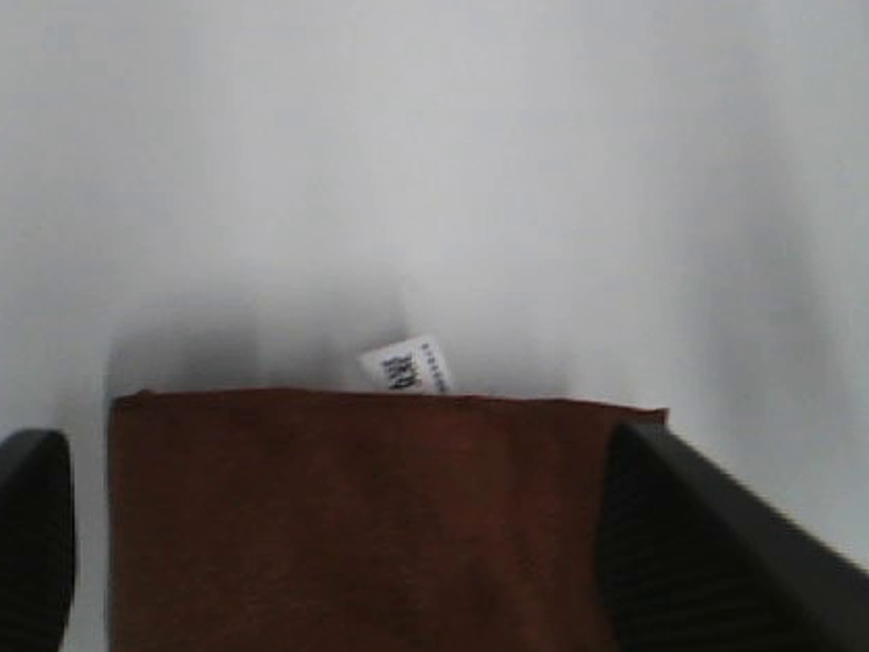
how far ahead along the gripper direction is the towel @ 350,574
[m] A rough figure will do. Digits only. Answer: 0.11
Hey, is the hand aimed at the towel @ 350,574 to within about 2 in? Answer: no
